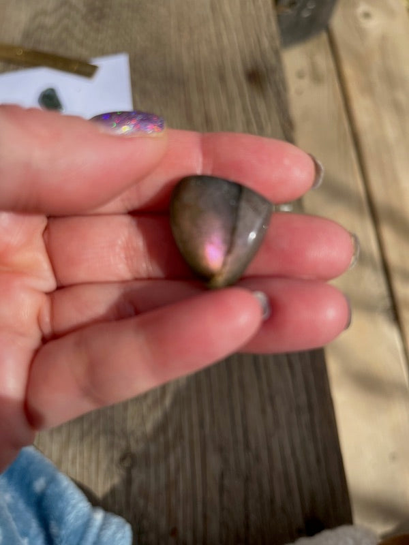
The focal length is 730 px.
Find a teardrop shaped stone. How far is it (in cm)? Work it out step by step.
Position in the image: (218, 226)
Edges: (202, 176), (234, 281)
Size in the image = √((234 - 202)² + (281 - 176)²) = 110 px
Real size ≈ 2.5 cm
Depth = focal length × real size / size in the image = 730 × 2.5 / 110 = 16.6 cm
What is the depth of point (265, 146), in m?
0.176
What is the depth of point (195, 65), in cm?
21.3
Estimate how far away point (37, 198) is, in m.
0.166
